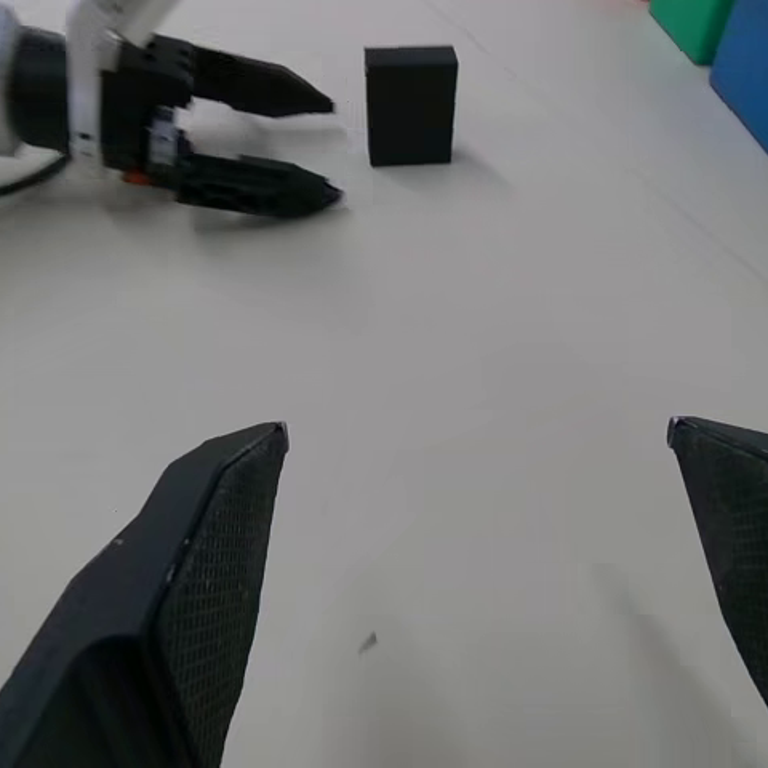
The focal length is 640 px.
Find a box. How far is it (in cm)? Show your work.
Pixel: (410, 103)
Endpoints: (367, 107), (455, 105)
Span in the image = sqrt((455 - 367)^2 + (107 - 105)^2) = 88 px
Actual span ≈ 4.6 cm
Distance = focal length * actual span / span in the image = 640 * 4.6 / 88 = 33.5 cm
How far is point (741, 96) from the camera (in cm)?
38.6
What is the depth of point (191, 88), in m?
0.29
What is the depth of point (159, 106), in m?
0.29
